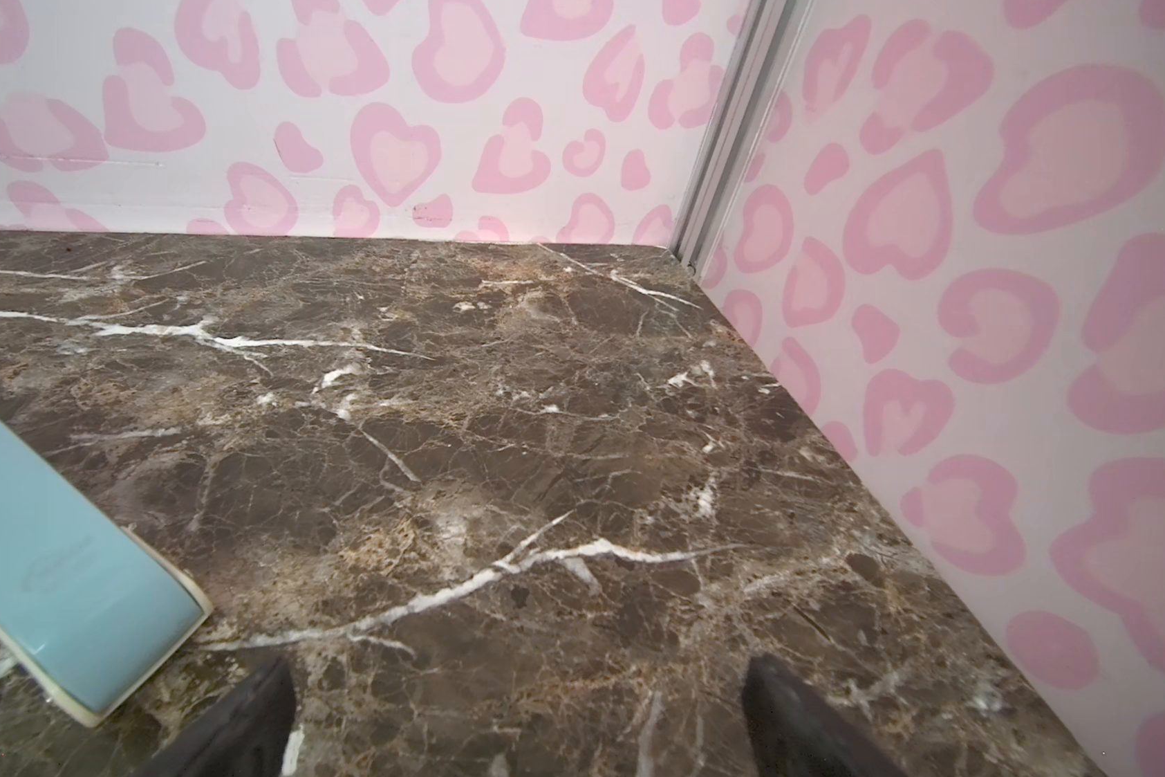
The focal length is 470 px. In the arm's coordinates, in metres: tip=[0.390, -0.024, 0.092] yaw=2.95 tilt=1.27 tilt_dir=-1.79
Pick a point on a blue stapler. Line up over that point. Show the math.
Blue stapler: at (22, 525)
Where the gripper would land: (489, 753)
Error right in the picture ≈ -0.141 m
Error up in the picture ≈ 0.041 m
Picture right, in the arm's axes = (cos(yaw), sin(yaw)) = (cos(2.95), sin(2.95)) = (-0.982, 0.190)
Picture up, in the arm's axes = (-sin(yaw), cos(yaw)) = (-0.190, -0.982)
Move = error right × picture right + error up × picture up = -0.141 × (-0.982, 0.190) + 0.041 × (-0.190, -0.982) = (0.131, -0.067) m
New position = tip + move = (0.390, -0.024) + (0.131, -0.067) = (0.521, -0.091) m
Length of the move = √(0.131² + (-0.067)²) = 0.147 m
Lined up before the move (within 0.02 m)? 0.147 ≥ 0.02, so no
